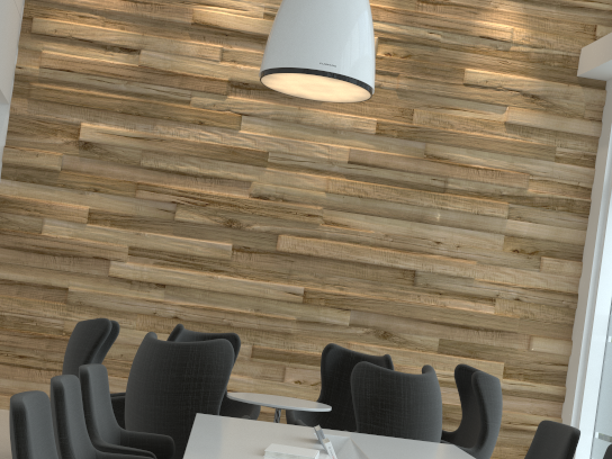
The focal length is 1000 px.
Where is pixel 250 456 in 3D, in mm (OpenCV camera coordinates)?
(-240, 973, 4231)

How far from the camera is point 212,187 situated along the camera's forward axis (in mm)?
10493

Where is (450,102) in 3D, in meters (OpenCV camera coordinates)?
(1.53, -1.33, 10.67)

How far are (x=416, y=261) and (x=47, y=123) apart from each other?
4.07 meters

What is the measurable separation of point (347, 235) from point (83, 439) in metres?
6.30

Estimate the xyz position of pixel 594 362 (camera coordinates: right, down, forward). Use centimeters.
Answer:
(300, 138, 1019)

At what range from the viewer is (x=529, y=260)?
10.6m

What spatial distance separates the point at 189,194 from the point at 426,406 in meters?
4.90

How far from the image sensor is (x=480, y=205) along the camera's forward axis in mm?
10547

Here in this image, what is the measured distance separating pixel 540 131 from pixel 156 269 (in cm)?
431

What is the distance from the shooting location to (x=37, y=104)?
10487 millimetres

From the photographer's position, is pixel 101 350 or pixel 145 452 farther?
pixel 101 350

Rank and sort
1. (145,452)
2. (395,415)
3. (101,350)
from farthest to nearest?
(101,350)
(395,415)
(145,452)

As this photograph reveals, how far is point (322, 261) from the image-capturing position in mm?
10477

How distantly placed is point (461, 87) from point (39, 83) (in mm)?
4372

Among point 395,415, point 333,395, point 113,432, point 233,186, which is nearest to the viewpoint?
point 113,432

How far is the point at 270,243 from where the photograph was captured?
10.5m

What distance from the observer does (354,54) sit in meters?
7.37

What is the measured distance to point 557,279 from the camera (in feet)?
34.7

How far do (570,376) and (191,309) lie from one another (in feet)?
13.3

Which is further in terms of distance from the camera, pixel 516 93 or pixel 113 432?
pixel 516 93

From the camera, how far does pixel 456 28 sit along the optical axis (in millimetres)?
10688
